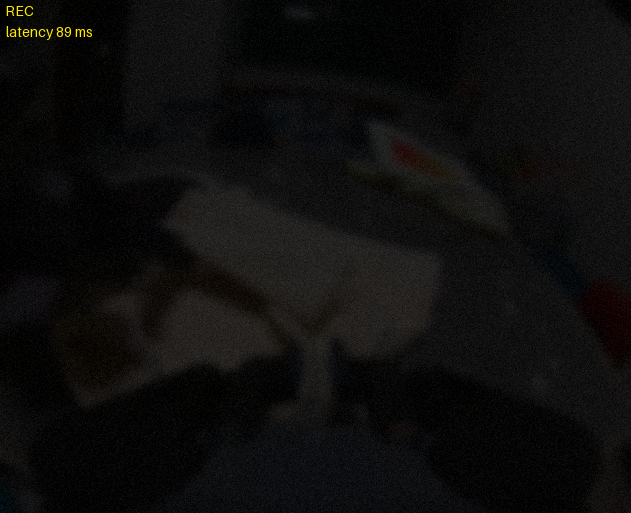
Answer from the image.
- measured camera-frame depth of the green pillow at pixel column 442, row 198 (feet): 1.5
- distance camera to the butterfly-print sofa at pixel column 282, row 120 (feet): 5.9
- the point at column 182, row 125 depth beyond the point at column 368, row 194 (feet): 4.1
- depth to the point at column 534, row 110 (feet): 4.6
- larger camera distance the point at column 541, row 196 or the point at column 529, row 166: point at column 529, row 166
